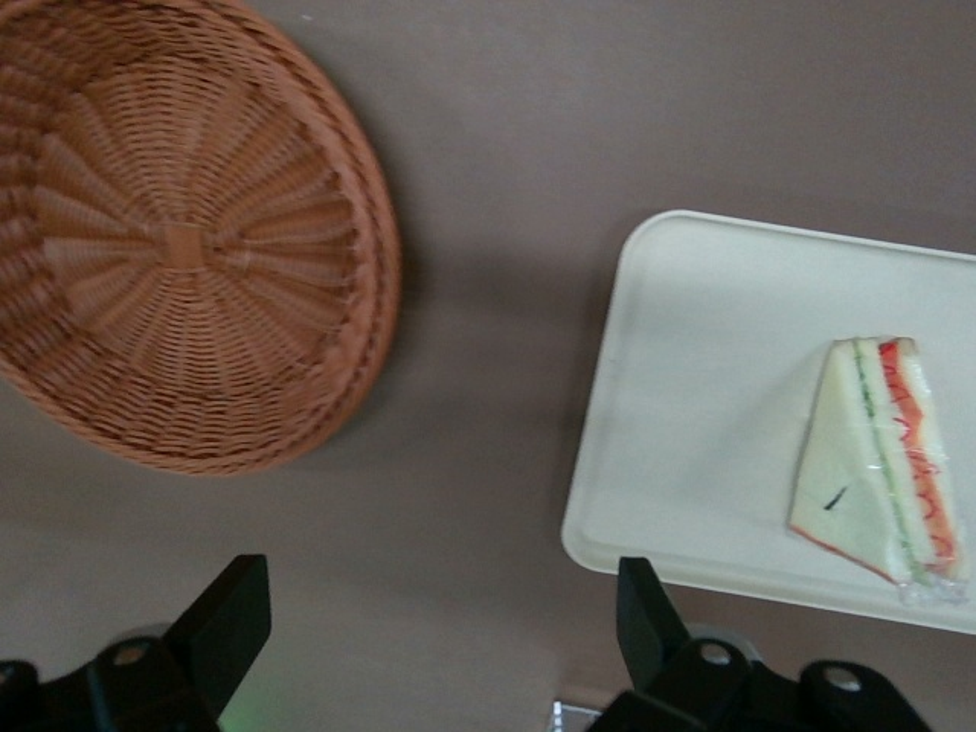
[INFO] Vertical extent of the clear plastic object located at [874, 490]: 7 centimetres.
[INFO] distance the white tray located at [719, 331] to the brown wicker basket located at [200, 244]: 34 centimetres.
